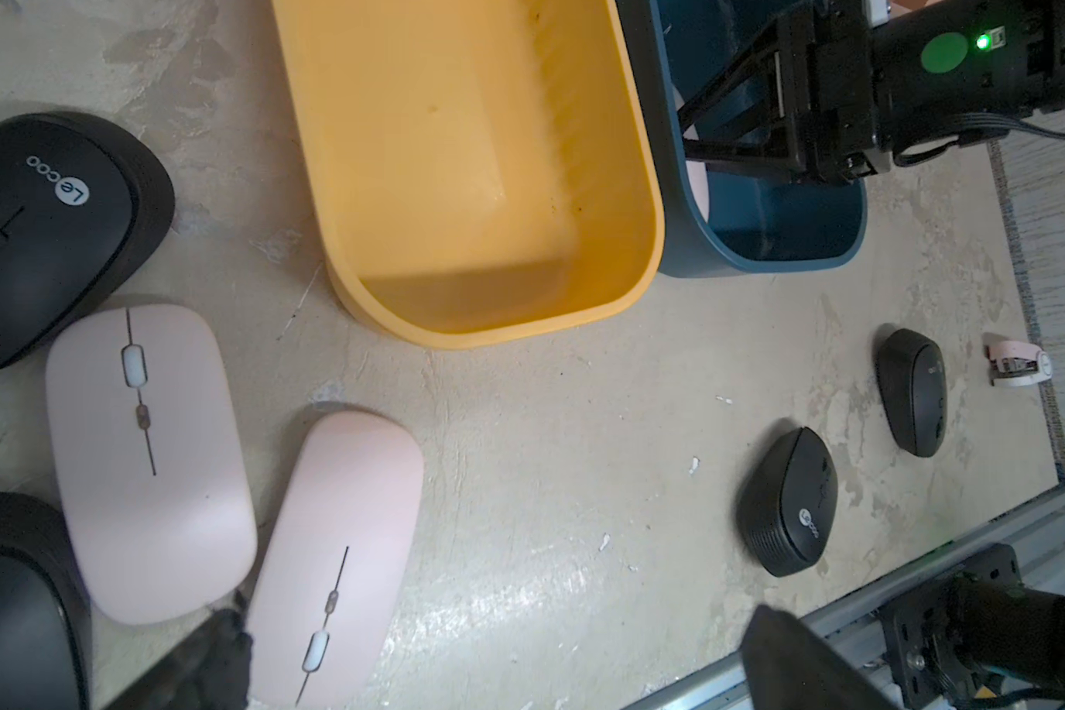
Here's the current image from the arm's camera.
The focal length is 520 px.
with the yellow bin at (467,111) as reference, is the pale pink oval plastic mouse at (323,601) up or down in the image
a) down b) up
a
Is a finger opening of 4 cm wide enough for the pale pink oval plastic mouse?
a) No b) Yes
a
